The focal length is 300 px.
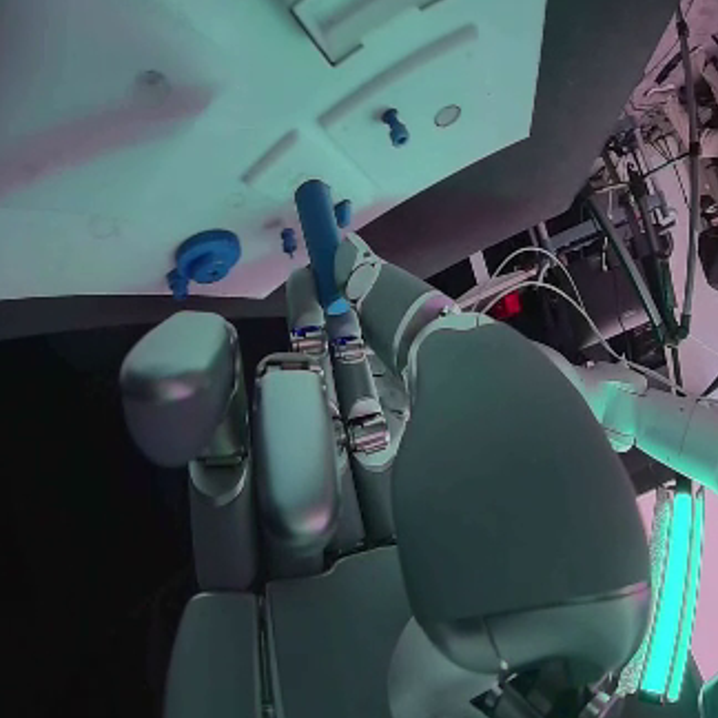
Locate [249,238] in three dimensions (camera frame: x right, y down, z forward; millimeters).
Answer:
(-110, -94, 278)

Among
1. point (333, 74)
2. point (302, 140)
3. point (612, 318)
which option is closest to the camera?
point (333, 74)

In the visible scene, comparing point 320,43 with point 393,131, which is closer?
point 320,43

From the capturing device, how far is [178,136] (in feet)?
0.467

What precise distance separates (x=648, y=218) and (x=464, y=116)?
641 millimetres

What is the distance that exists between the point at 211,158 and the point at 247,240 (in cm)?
11.0

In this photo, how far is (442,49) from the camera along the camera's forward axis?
141 mm

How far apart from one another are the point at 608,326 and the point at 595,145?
124.7 cm

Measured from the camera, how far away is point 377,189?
0.915 ft

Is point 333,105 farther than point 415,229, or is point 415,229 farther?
point 415,229

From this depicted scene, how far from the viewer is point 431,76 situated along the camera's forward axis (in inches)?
6.23

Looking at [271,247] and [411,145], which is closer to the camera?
[411,145]

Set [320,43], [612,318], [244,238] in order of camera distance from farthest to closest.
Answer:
[612,318], [244,238], [320,43]

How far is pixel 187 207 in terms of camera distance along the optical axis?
7.86 inches

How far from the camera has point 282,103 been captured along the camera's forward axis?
15.5 centimetres

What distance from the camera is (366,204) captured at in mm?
303

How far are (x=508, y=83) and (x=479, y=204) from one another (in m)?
0.242

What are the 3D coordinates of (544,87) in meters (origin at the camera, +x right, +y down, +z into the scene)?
(0.154, -0.199, 0.188)

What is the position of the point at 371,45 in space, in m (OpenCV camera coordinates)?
(0.000, -0.141, 0.134)

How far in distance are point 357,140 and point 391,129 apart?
0.104 ft

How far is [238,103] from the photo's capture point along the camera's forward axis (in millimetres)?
143

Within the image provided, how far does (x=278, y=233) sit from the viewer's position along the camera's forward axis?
29.4 centimetres

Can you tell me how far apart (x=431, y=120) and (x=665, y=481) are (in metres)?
0.763
